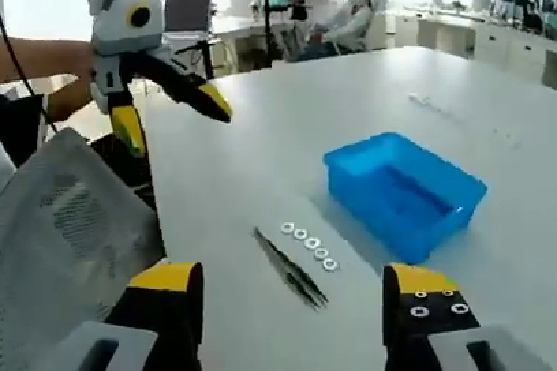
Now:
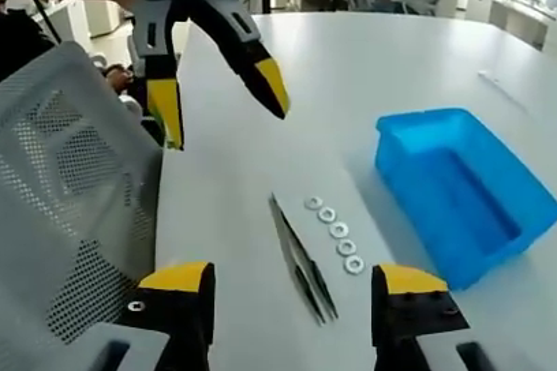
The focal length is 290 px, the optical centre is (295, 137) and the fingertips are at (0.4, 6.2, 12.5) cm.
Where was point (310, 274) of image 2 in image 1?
[299, 277]
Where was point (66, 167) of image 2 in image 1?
[84, 234]
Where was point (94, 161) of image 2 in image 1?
[105, 227]
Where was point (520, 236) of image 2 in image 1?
[455, 217]
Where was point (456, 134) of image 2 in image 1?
[391, 153]
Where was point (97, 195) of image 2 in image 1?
[111, 255]
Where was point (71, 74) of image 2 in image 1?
[76, 157]
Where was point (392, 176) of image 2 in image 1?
[344, 196]
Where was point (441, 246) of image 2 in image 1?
[393, 238]
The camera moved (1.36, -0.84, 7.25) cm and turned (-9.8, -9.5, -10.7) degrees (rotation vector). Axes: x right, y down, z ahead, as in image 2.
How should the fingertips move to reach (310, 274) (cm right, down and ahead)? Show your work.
In image 1: (299, 277)
Lens distortion: too large to triangulate
Depth by eye: about 19.3 cm
Right of the camera: about 1.1 cm
Down from the camera: about 9.9 cm
Offset = (right, down, depth) - fingertips = (1.1, 9.9, 19.3) - (0.4, 6.2, 12.5) = (0.7, 3.7, 6.8) cm
Is that point where the fingertips would close? no
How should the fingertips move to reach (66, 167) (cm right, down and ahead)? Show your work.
In image 1: (84, 234)
Lens distortion: large, but it mostly cancels out here
With the camera's turn undone = (84, 234) rotated by (9.8, 9.5, 10.7) degrees = (147, 144)
Parallax in x = 147 - 66 = 81 px
Pixels from centre = 147 - 295 = -148 px
Depth = (focal length * move right - pixels from centre * move ahead) / parallax = (290 * 1.36 - (-148) * 7.25) / 81 = (394.4 - (-1073)) / 81 = 1467.4 / 81 = 18.1 cm
Right of the camera: about -18.7 cm
Down from the camera: about 2.4 cm
Offset = (right, down, depth) - fingertips = (-18.7, 2.4, 18.1) - (0.4, 6.2, 12.5) = (-19.1, -3.8, 5.6) cm
Is that point where the fingertips would close? no
